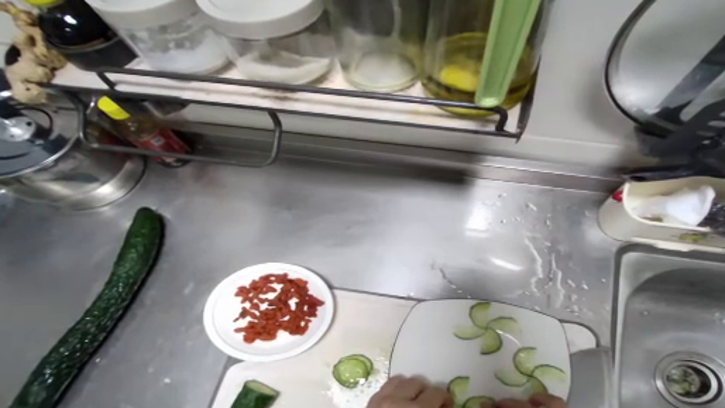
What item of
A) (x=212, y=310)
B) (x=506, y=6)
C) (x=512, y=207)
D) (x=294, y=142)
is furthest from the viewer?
(x=294, y=142)

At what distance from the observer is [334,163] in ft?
2.099

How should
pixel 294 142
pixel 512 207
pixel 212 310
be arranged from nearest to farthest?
pixel 212 310
pixel 512 207
pixel 294 142

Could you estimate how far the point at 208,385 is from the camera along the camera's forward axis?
0.495 meters

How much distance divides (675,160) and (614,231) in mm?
165

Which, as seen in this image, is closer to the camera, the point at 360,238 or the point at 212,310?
the point at 212,310

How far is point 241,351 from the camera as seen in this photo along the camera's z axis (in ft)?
1.614

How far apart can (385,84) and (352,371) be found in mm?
384

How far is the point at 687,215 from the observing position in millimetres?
460

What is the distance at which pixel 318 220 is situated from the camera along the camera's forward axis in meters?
0.603

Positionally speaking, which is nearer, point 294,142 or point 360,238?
point 360,238

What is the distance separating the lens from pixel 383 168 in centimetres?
63.0

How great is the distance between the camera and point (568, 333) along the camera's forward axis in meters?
0.462

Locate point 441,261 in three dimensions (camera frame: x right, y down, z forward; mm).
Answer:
(99, 95, 542)

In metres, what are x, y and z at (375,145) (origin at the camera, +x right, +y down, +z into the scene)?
(0.020, -0.102, 0.616)

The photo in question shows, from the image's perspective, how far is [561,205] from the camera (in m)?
0.565

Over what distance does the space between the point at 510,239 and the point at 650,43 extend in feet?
0.984

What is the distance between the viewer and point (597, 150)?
0.508m

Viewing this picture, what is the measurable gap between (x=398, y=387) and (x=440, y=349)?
83 millimetres

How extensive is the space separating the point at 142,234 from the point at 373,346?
13.49 inches

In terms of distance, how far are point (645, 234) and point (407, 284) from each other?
0.291 m

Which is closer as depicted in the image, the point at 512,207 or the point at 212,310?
the point at 212,310

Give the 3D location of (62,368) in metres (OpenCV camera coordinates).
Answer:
(-0.332, 0.243, 0.498)
